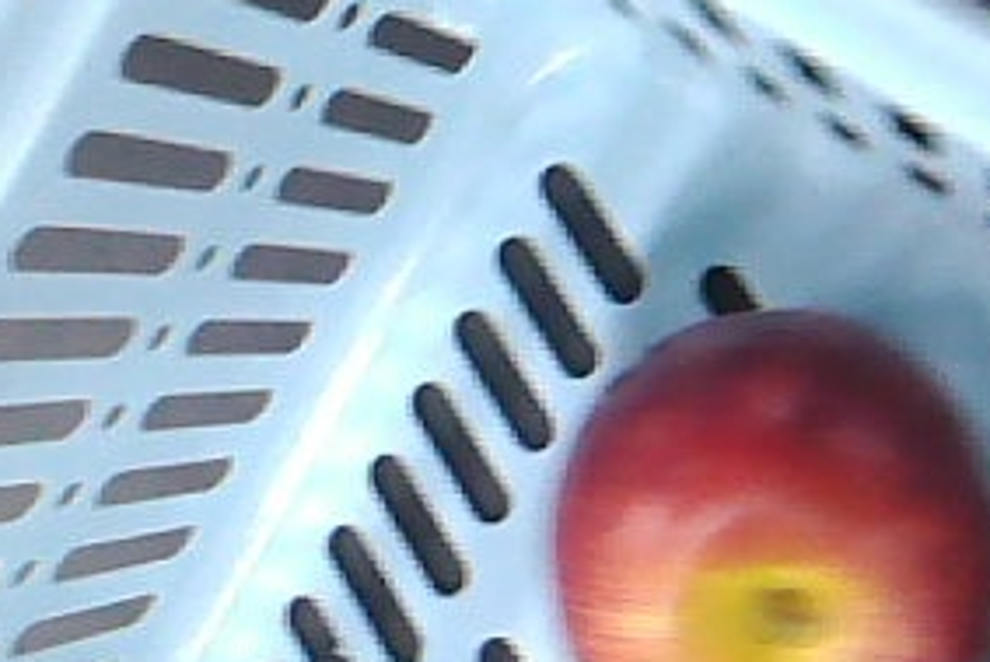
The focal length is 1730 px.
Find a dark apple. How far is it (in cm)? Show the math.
Location: (774, 530)
Endpoints: (571, 639), (976, 465)
Size in the image = √((976 − 571)² + (639 − 465)²) = 441 px
Real size ≈ 7.4 cm
Distance = focal length × real size / size in the image = 1730 × 7.4 / 441 = 29.0 cm
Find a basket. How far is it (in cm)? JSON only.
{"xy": [365, 82], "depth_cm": 29.6}
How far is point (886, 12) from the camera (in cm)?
20.3
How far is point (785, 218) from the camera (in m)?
0.345
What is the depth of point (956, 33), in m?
0.201
